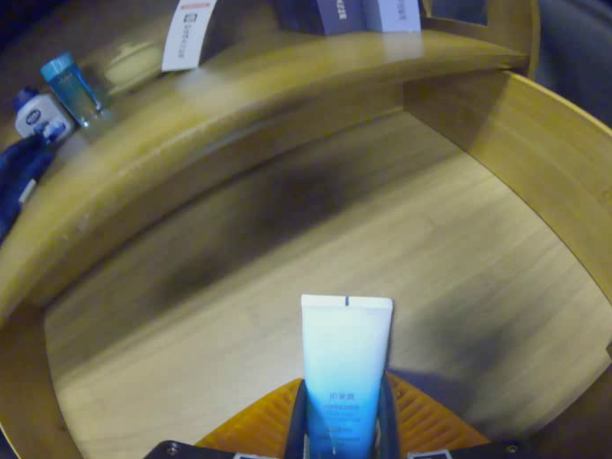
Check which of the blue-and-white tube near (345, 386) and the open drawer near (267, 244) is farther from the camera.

the open drawer

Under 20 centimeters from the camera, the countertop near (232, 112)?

yes

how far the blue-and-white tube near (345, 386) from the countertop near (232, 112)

approx. 14.6 centimeters

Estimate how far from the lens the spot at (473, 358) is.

approx. 12.9 centimeters

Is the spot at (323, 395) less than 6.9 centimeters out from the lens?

no

